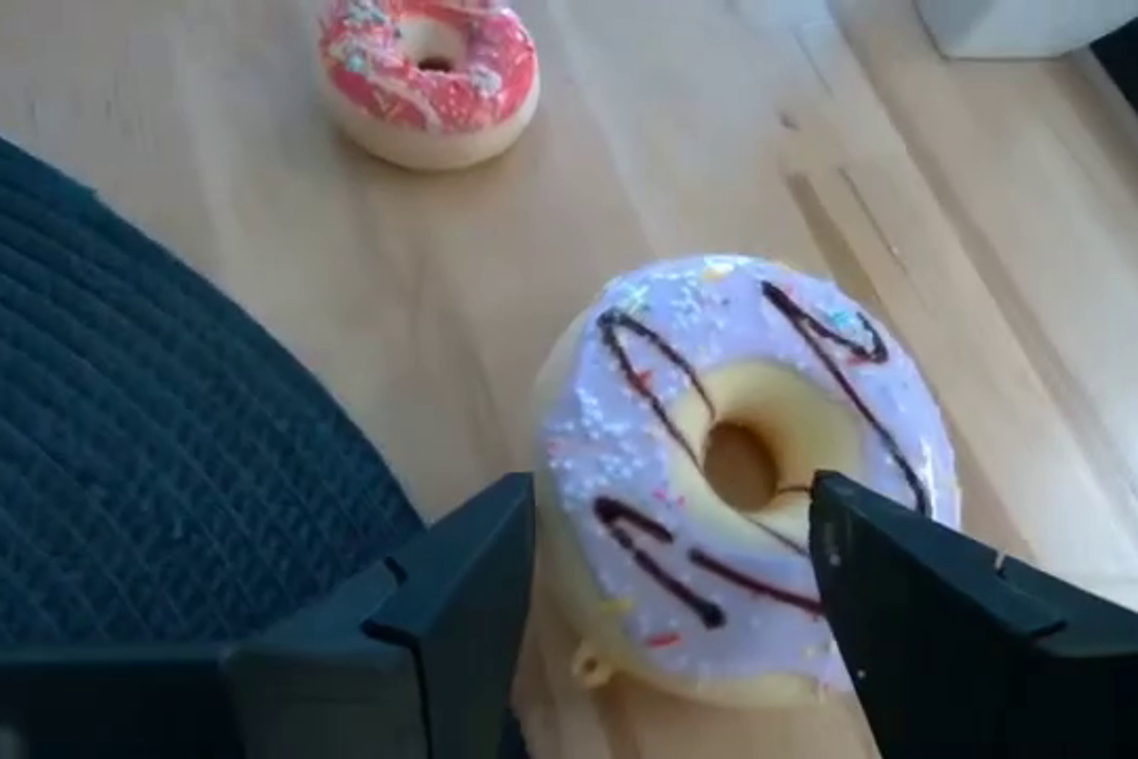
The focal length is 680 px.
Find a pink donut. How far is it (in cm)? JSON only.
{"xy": [430, 83], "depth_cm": 13.8}
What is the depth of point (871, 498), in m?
0.092
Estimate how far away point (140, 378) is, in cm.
11.7
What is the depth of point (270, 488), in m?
0.116
